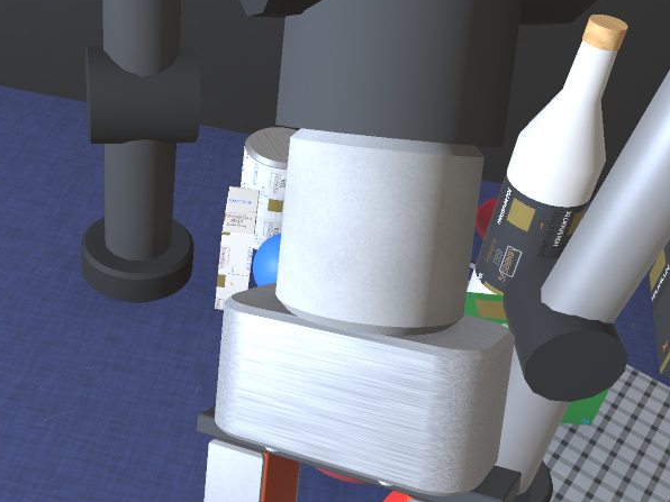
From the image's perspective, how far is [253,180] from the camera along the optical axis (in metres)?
0.815

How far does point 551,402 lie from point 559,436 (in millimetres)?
181

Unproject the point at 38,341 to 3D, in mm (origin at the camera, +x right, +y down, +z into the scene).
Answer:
(-253, 78, 717)

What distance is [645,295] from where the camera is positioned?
2.982 feet

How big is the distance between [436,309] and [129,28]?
0.498 m

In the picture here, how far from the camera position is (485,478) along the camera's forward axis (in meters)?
0.230

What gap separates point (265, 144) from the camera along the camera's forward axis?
818 mm

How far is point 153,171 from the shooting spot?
2.342 feet

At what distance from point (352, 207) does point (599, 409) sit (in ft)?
2.028

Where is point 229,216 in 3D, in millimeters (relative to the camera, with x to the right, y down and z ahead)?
(-93, -31, 750)

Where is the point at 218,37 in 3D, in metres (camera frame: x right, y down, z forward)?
(-0.150, -0.275, 1.085)

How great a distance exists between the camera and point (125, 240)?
0.754 m

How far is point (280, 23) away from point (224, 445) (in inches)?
34.87

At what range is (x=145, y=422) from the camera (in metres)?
0.668

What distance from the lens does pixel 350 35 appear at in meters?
0.200

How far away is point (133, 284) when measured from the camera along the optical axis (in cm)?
75.6
